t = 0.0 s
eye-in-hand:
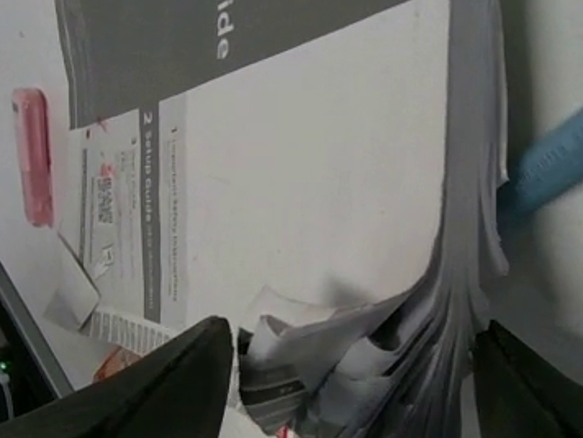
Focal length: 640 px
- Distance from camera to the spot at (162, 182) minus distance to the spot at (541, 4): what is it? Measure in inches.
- around 4.4 inches
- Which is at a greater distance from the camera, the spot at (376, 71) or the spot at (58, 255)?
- the spot at (58, 255)
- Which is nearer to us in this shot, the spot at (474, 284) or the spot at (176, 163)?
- the spot at (474, 284)
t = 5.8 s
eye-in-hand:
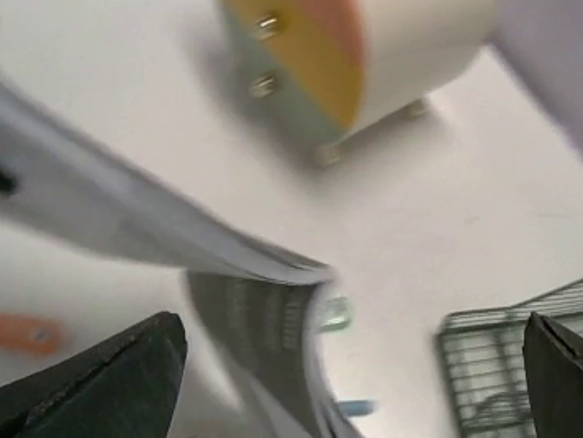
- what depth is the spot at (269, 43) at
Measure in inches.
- around 24.6 inches
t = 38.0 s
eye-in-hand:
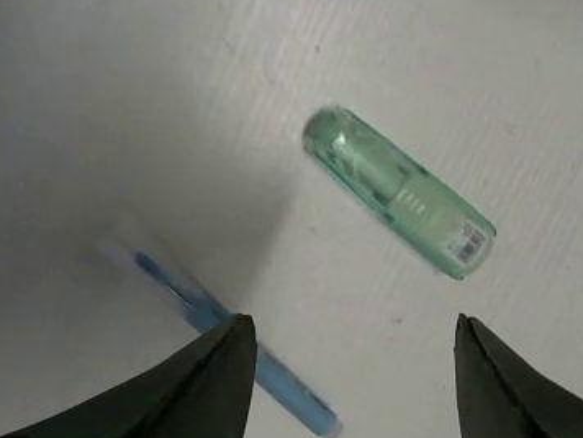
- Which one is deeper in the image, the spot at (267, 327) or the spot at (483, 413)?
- the spot at (267, 327)
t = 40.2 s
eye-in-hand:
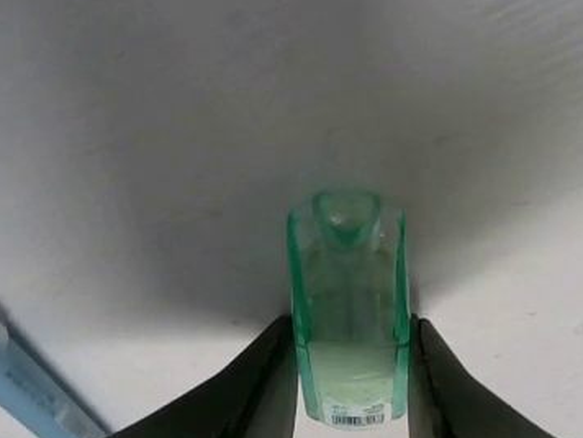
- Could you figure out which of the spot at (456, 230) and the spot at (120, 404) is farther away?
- the spot at (120, 404)
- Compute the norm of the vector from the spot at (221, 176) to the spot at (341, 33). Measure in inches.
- around 1.3 inches
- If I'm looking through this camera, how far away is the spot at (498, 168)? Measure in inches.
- around 4.3 inches
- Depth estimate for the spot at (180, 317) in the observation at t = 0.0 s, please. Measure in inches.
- around 9.1 inches
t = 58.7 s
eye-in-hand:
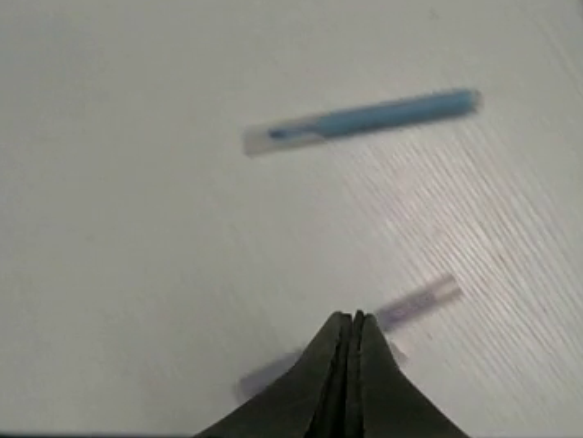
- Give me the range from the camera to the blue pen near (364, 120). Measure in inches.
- around 12.7 inches
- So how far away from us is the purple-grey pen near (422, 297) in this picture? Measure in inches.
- around 12.0 inches
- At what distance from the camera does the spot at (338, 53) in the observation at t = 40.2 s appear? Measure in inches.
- around 3.6 inches
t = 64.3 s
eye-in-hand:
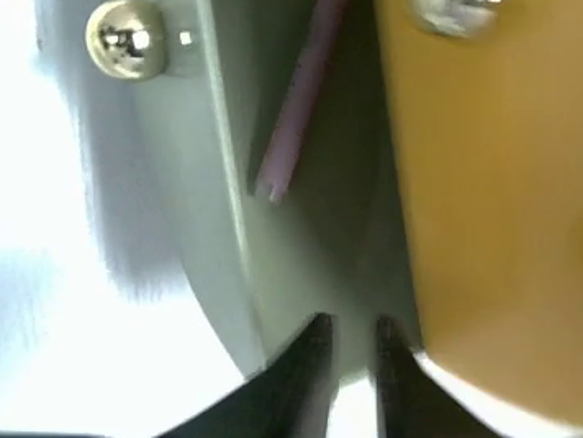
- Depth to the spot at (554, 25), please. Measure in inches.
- around 5.1 inches
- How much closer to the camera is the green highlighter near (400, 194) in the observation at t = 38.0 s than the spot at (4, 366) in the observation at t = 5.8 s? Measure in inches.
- 12.8 inches
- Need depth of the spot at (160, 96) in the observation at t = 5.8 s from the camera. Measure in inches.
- around 28.6 inches
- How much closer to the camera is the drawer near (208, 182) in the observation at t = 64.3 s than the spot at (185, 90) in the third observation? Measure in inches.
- 1.3 inches
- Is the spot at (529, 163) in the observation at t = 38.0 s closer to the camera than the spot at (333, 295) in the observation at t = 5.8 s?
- yes
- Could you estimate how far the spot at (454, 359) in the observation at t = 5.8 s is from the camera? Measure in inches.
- around 22.8 inches
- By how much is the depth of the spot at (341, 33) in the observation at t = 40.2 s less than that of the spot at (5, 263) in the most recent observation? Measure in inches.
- 5.8 inches
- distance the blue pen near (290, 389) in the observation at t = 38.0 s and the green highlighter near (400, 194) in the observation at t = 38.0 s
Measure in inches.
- around 3.4 inches
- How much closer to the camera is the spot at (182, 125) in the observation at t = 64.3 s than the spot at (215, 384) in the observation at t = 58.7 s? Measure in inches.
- 4.7 inches
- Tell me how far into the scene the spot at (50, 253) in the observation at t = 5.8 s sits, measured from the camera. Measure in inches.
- around 24.4 inches
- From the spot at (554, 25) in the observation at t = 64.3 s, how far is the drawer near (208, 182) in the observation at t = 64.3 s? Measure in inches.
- around 4.0 inches
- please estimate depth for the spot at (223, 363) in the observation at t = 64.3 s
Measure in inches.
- around 10.8 inches
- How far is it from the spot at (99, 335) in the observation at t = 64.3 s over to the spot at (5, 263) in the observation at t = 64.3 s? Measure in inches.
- around 1.6 inches
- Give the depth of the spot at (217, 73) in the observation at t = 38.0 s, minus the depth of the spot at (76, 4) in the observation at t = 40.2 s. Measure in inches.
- 5.4 inches
